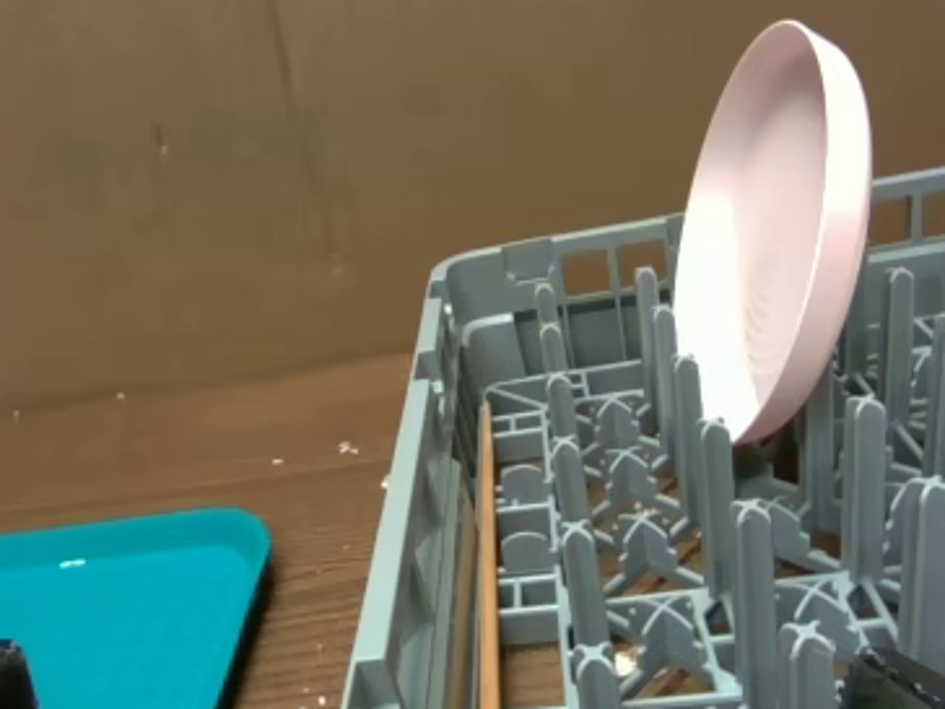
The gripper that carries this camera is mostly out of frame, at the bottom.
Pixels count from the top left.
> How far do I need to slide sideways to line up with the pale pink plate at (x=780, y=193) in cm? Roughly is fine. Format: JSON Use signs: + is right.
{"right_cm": 15}
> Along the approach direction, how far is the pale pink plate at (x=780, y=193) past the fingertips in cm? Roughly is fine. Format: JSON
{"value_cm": 31}
